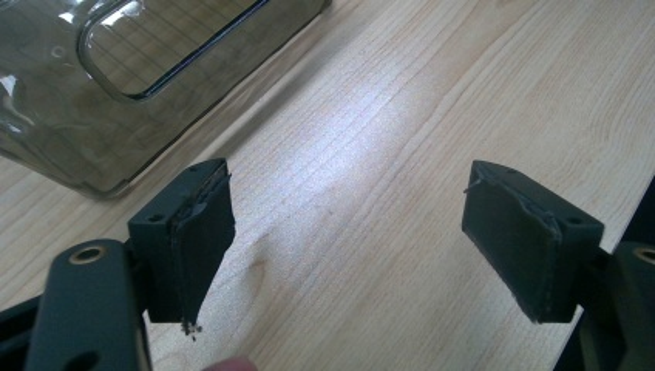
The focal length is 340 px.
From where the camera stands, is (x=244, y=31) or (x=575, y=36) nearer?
(x=244, y=31)

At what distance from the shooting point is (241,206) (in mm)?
135

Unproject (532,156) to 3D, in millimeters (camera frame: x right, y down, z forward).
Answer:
(89, -13, 146)

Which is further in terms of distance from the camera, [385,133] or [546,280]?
[385,133]

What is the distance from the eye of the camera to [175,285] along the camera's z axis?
70mm

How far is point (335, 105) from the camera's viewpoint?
0.153 metres

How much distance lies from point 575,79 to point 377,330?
0.151 metres

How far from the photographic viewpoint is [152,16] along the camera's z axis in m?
0.169

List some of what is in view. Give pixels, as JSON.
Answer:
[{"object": "smoky plastic bin", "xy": [116, 85]}]

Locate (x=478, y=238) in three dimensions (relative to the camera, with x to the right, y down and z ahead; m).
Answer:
(0.044, 0.015, 0.097)

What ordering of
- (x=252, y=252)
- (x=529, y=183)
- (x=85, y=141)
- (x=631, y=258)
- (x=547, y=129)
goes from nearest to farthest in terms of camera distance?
(x=631, y=258) < (x=529, y=183) < (x=85, y=141) < (x=252, y=252) < (x=547, y=129)

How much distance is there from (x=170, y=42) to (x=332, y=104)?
3.38 inches

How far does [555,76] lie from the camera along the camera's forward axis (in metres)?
0.161

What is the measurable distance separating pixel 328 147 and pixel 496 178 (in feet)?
0.242

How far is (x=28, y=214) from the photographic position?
133mm

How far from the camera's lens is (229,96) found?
0.504ft

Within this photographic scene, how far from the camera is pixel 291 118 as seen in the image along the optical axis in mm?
150

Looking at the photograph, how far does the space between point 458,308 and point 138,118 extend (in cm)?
13.4
